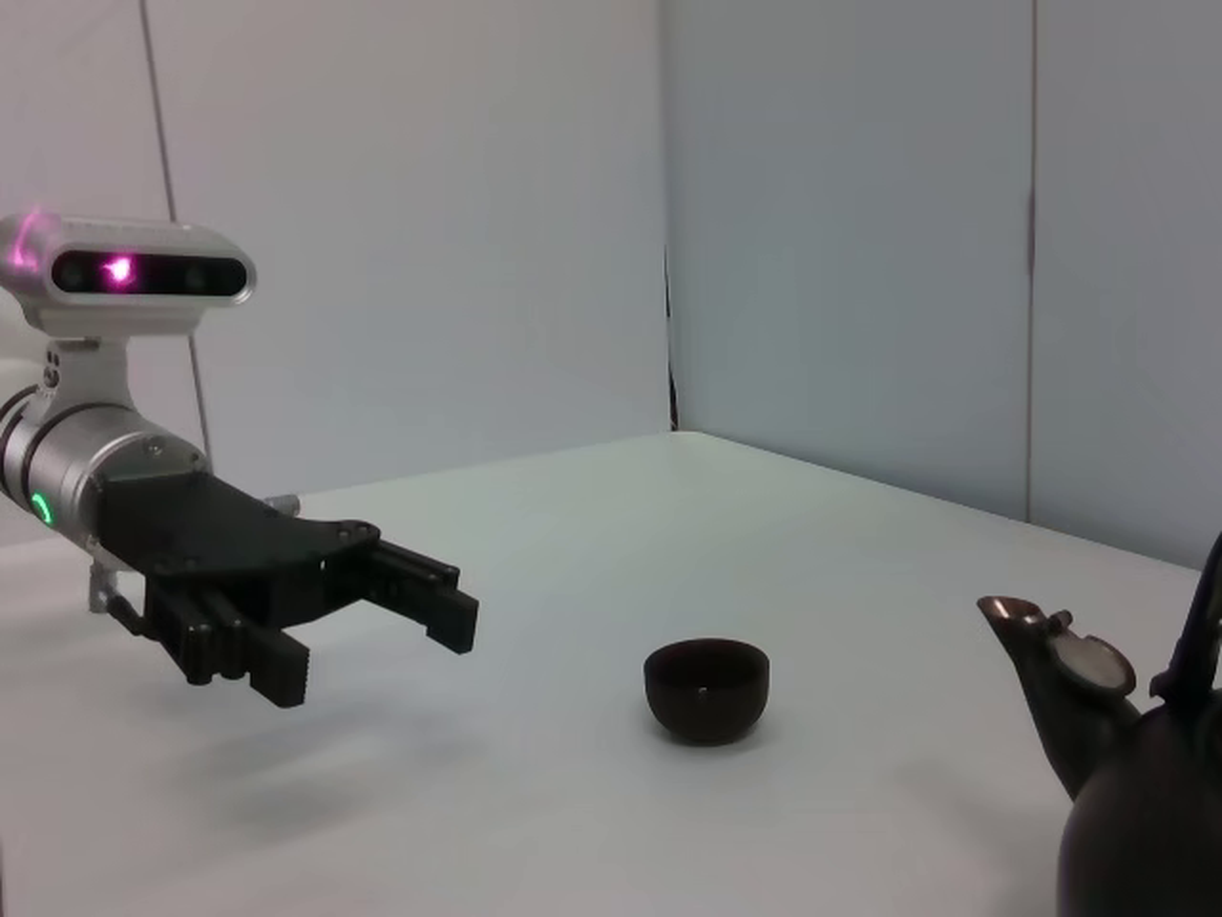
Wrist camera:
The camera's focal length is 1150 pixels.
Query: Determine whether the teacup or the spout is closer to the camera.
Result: The spout.
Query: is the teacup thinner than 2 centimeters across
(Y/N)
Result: N.
